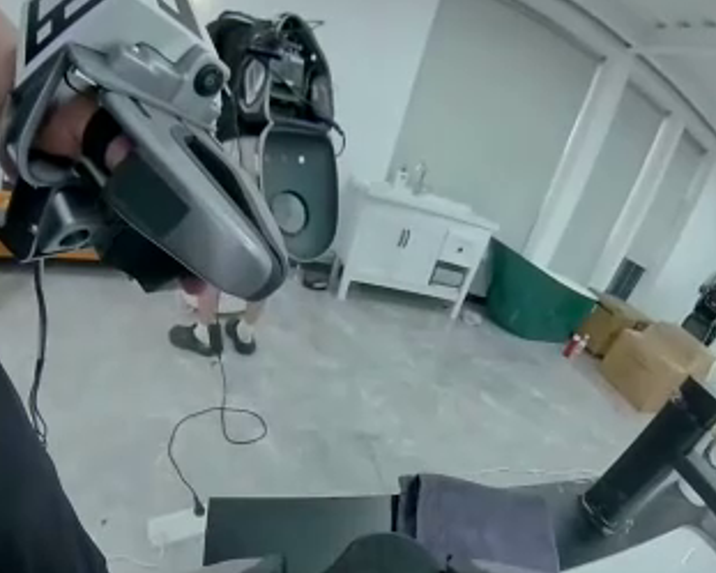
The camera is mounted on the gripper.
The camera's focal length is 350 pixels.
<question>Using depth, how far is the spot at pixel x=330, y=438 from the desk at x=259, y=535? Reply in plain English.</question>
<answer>Around 1.13 m, point to point.</answer>
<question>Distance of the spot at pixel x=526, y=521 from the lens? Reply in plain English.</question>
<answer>I'd estimate 0.24 m.</answer>
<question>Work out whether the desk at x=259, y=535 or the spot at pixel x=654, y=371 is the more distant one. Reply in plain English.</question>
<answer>The spot at pixel x=654, y=371 is farther.</answer>
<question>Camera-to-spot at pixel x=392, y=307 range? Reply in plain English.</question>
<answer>Around 2.56 m.</answer>
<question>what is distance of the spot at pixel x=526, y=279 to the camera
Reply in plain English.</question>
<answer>Estimated at 2.69 m.</answer>
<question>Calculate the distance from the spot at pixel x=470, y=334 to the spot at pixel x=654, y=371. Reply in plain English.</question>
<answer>~1.54 m</answer>
